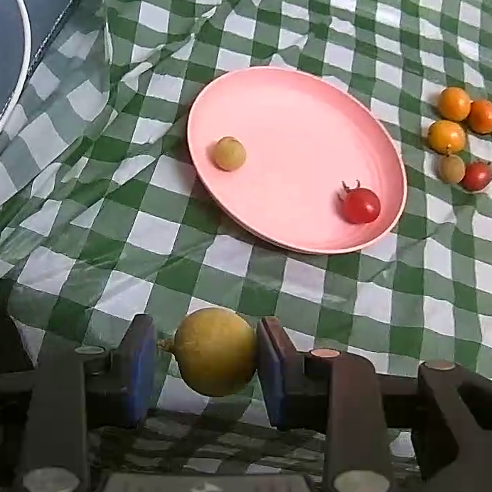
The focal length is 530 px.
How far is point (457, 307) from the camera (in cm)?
40.4
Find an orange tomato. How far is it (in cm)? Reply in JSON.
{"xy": [481, 117], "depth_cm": 52.9}
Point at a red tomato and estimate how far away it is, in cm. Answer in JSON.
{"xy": [359, 204], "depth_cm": 41.9}
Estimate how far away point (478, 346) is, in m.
0.382
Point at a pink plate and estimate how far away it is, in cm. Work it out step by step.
Location: (308, 137)
Opposite edges: (194, 101), (397, 220)
Size in pixels = √((397 − 194)² + (220 − 101)²) = 235 px
Real size ≈ 19.5 cm
Distance = focal length × real size / size in pixels = 530 × 19.5 / 235 = 44.0 cm
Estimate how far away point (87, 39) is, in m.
0.447
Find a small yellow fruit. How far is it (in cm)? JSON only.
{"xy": [229, 153], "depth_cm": 41.8}
